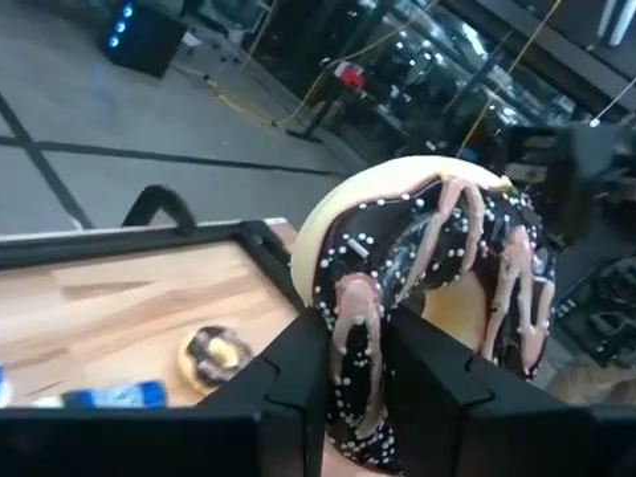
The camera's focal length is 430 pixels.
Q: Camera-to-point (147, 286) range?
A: approximately 1.6 feet
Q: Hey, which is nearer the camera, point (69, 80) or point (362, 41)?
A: point (69, 80)
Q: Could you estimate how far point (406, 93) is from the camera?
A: approximately 15.0 feet
